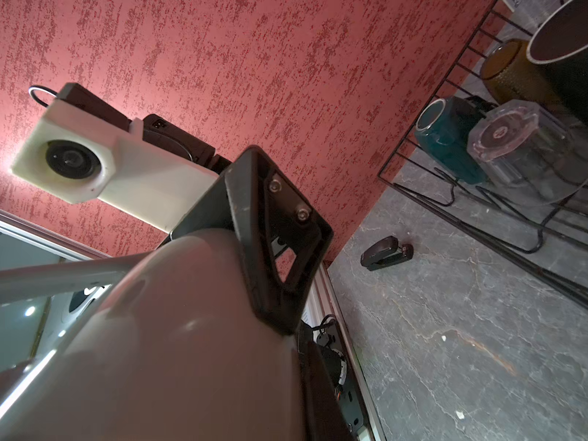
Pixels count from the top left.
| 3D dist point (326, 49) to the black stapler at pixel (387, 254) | 43.2 cm |
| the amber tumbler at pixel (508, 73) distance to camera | 31.3 cm |
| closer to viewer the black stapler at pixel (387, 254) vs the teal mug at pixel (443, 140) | the teal mug |
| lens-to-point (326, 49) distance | 54.4 cm |
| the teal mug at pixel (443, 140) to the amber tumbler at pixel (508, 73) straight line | 10.2 cm |
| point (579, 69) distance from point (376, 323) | 40.0 cm |
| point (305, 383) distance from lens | 7.5 cm |
